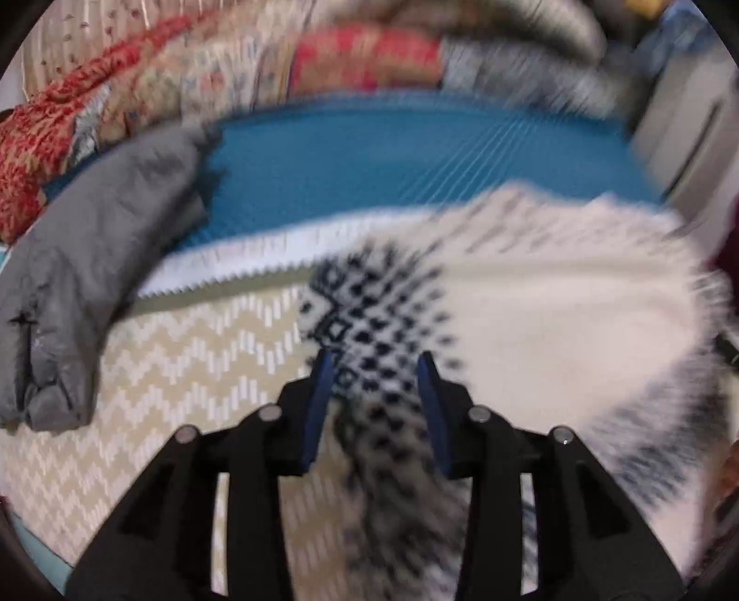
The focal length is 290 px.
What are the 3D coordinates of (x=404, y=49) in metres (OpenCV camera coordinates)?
(0.053, -0.389, 0.316)

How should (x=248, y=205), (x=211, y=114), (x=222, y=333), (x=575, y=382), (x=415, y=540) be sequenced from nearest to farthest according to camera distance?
(x=415, y=540)
(x=575, y=382)
(x=222, y=333)
(x=248, y=205)
(x=211, y=114)

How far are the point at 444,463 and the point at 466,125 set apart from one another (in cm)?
42.8

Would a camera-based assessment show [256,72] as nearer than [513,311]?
No

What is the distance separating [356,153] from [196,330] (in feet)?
0.81

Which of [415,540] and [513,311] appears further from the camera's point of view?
[513,311]

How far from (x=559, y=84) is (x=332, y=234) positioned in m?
0.56

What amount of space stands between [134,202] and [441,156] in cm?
33.1

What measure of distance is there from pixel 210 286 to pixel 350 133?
0.25m

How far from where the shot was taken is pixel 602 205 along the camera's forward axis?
0.24m

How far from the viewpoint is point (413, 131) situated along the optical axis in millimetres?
328

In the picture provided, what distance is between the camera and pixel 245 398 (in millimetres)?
169

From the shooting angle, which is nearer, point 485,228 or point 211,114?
point 485,228

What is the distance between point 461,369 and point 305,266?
0.456ft

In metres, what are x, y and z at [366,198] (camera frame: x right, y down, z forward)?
(-0.003, -0.095, 0.257)

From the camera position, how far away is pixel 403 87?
0.34m

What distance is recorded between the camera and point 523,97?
372 millimetres

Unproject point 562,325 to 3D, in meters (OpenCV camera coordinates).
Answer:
(0.130, 0.018, 0.161)

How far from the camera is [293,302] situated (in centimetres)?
20.4

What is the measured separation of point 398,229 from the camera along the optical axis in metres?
0.23

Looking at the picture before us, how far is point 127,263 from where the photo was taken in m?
0.17

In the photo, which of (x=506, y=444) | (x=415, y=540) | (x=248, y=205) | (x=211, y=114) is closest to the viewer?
(x=506, y=444)

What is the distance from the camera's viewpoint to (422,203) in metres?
0.26
